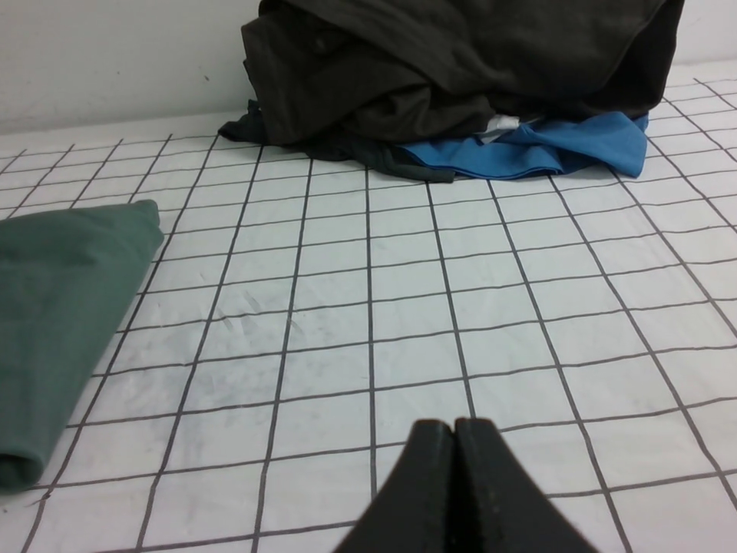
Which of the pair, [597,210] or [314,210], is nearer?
[597,210]

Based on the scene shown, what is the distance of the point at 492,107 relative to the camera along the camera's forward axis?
57.9 centimetres

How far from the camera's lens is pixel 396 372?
373 millimetres

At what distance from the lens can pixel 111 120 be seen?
30.68 inches

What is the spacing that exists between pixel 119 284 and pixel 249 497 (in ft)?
0.59

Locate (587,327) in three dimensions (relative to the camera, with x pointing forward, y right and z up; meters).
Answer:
(0.385, 0.124, -0.029)

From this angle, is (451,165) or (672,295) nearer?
(672,295)

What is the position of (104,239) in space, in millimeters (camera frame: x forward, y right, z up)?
(449, -162, 23)

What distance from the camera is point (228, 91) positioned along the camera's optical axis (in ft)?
2.49

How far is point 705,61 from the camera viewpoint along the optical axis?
0.74 metres

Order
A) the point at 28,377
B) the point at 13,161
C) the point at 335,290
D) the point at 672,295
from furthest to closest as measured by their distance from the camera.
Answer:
the point at 13,161
the point at 335,290
the point at 672,295
the point at 28,377

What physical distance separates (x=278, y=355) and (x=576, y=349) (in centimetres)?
16.6

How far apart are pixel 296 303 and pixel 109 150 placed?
35.5 cm

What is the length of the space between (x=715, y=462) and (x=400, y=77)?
38.7cm

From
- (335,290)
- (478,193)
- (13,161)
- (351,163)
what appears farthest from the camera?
(13,161)

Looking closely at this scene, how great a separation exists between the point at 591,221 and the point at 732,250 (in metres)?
0.09

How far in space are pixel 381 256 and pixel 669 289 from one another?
7.38 inches

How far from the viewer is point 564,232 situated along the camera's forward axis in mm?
475

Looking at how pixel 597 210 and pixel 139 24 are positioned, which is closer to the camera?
pixel 597 210

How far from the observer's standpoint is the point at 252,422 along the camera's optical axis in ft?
1.16

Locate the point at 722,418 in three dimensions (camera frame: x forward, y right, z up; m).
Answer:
(0.316, 0.167, -0.067)

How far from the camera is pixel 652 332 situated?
374 millimetres

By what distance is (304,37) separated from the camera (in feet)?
1.99
